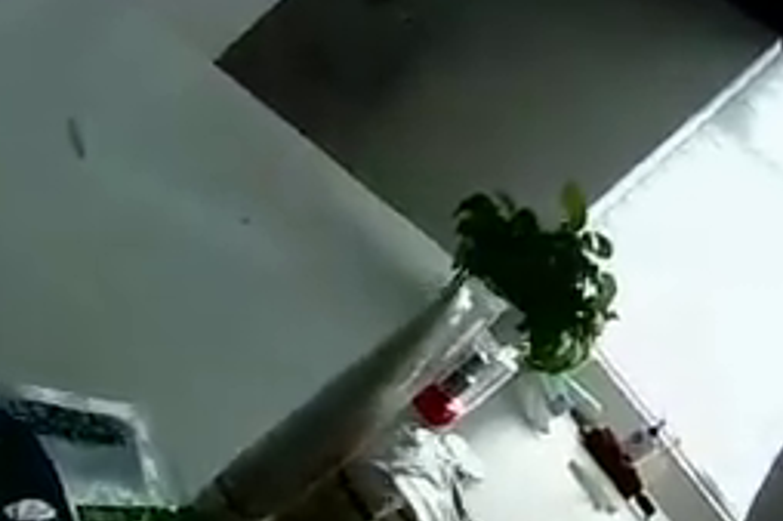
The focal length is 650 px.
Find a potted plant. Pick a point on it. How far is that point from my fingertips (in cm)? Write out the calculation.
Where the fingertips would meet: pixel (437, 513), depth ≈ 12.4 cm
Potted plant: pixel (556, 285), depth ≈ 117.5 cm
Ahead = object depth - fingertip depth = 117.5 - 12.4 = 105.1 cm
Right of the fingertips ≈ 19.6 cm
Down from the fingertips ≈ -0.9 cm
Total distance = √(ahead² + right² + down²) = √(105.1² + 19.6² + (-0.9)²) = 106.9 cm
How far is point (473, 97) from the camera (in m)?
3.09
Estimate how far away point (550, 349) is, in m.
1.22
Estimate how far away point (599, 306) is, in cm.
126.7
